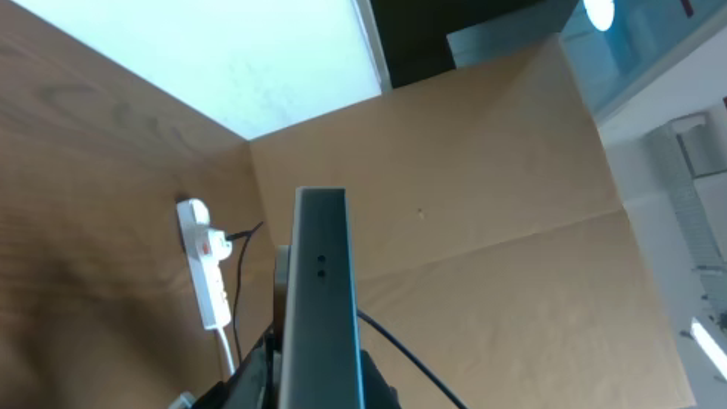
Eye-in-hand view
Distance of pixel <303, 126> from the lens?
[A] 57.1 centimetres
[B] 245.1 centimetres
[C] 118.3 centimetres
Answer:
C
What's the distance to pixel <27, 186> from the camera position?
[A] 45.5 centimetres
[B] 26.7 centimetres
Answer:
A
distance camera pixel <525, 343>
[A] 103.5 centimetres
[B] 154.4 centimetres
Answer:
A
Who's farther from the camera here, pixel <717, 403> or pixel <520, 28>?
[A] pixel <520, 28>
[B] pixel <717, 403>
Answer:
B
Does the camera see pixel <206, 183> from a shorter distance than pixel <393, 278>?
[A] Yes
[B] No
Answer:
A
Pixel <525, 343> and pixel <206, 183>: distance?
[A] 46.9 centimetres
[B] 73.2 centimetres
Answer:
B
